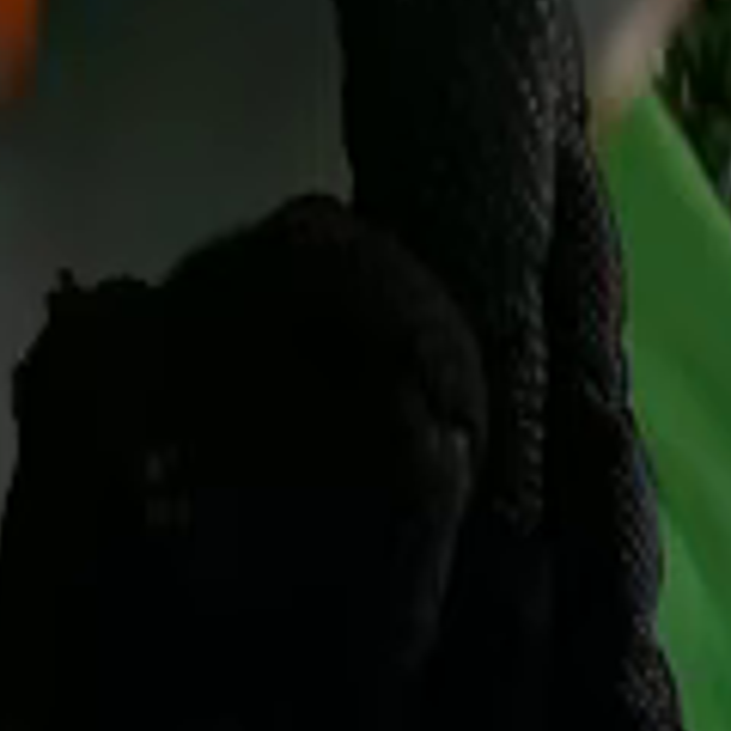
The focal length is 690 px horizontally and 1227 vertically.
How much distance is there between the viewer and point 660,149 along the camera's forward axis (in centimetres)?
140.9

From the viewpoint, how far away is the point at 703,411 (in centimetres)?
134.4

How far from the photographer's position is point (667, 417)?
4.369 ft

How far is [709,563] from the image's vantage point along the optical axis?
1271 mm

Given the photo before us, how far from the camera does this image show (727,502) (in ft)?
4.268
